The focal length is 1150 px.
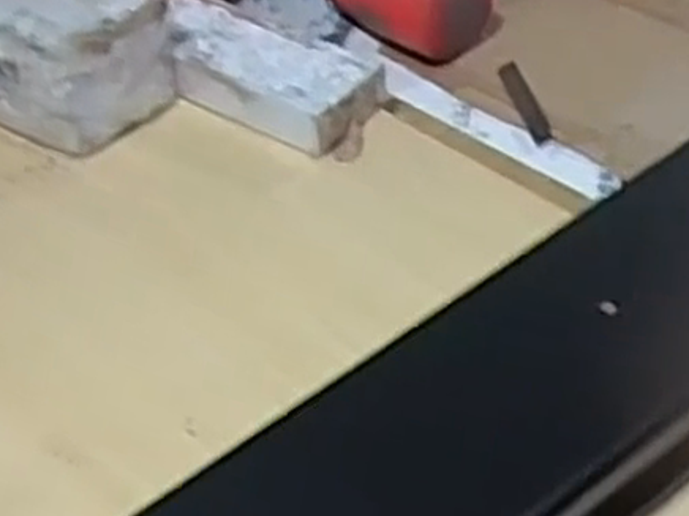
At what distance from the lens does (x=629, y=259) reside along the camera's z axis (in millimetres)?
623

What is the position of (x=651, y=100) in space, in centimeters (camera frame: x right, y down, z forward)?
(22.3, -11.4, 87.4)

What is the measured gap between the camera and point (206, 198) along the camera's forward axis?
79.1cm

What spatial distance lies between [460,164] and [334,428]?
1.069 feet

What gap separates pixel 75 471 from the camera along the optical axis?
24.72 inches

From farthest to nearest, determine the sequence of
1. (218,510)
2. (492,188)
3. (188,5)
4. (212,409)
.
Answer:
(188,5)
(492,188)
(212,409)
(218,510)

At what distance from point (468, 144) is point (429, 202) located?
6.7 cm

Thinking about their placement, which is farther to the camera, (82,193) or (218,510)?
(82,193)

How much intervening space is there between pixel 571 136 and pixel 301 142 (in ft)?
0.639

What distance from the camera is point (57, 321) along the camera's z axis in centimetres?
71.0

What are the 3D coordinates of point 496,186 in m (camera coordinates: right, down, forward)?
(0.104, -0.048, 0.807)

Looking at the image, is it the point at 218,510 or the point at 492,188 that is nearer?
the point at 218,510

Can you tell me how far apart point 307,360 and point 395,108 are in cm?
24.6

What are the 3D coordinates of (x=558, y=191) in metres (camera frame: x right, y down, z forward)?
(0.145, -0.045, 0.805)

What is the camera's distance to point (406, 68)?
2.966ft

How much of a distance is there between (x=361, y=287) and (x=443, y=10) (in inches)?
10.17

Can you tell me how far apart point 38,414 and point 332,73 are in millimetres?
330

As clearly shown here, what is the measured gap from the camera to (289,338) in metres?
0.713

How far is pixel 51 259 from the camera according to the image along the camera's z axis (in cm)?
76.3

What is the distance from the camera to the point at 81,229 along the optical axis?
0.784 metres

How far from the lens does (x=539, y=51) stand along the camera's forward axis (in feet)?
3.036

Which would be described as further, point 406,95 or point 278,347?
point 406,95

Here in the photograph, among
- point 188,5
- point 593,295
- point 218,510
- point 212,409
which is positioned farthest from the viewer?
point 188,5
